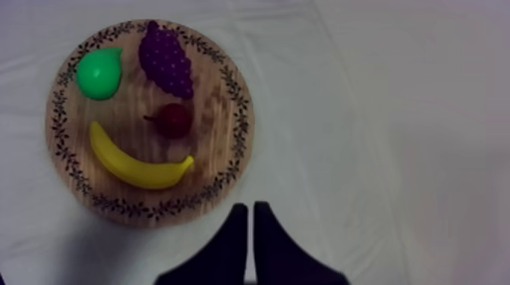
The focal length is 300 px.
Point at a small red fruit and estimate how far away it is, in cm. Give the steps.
Pixel: (175, 120)
Edges: (160, 108), (187, 135)
Apparent size = √((187 - 160)² + (135 - 108)²) = 38 px
Physical size ≈ 5.1 cm
Depth = focal length × physical size / apparent size = 300 × 5.1 / 38 = 40.3 cm
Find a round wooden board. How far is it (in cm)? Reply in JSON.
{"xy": [241, 121], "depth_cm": 44.1}
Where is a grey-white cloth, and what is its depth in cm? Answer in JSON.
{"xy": [379, 114], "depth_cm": 55.3}
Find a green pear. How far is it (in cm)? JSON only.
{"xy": [99, 71], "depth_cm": 31.9}
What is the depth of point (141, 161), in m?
0.372
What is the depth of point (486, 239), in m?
0.418
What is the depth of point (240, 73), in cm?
45.3
